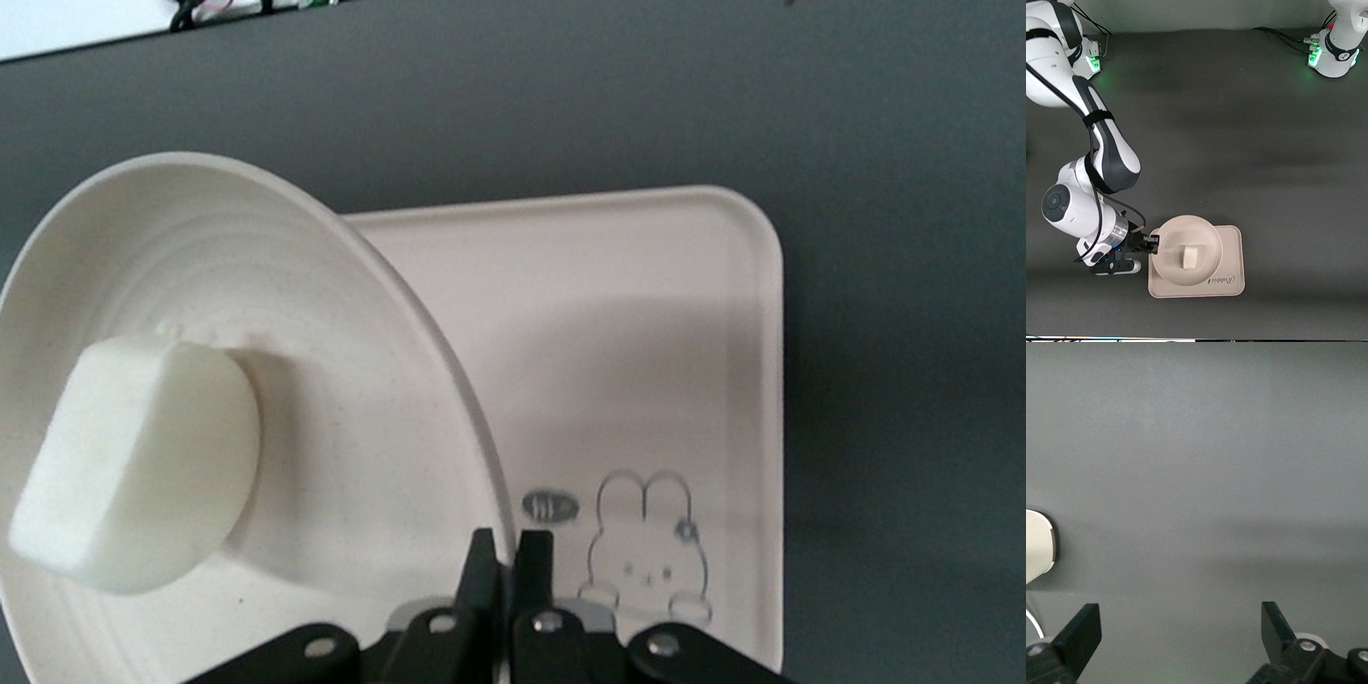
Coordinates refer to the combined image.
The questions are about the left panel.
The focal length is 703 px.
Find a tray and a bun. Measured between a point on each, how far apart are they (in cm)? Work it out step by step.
Tray: at (648, 313), depth ≈ 31.2 cm
Bun: at (132, 467), depth ≈ 17.2 cm
Gap across the image ≈ 15.4 cm
Depth gap = 31.2 - 17.2 = 14.0 cm
Distance = √(gap across the image² + depth gap²) = √(15.4² + 14.0²) = 20.8 cm
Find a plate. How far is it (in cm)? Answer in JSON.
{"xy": [233, 259], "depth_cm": 19.0}
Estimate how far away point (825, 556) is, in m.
0.285
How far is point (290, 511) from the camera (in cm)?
20.1
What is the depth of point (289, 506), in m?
0.200
